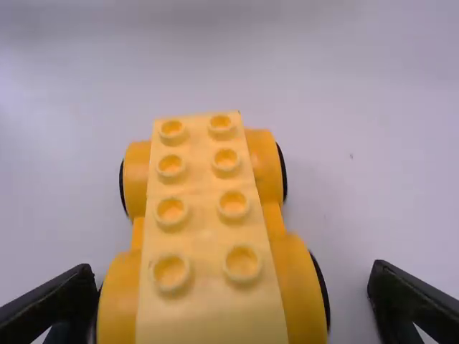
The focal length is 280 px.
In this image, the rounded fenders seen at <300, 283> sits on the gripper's right.
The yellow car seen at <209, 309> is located 3.5 cm from the end effector's fingertips.
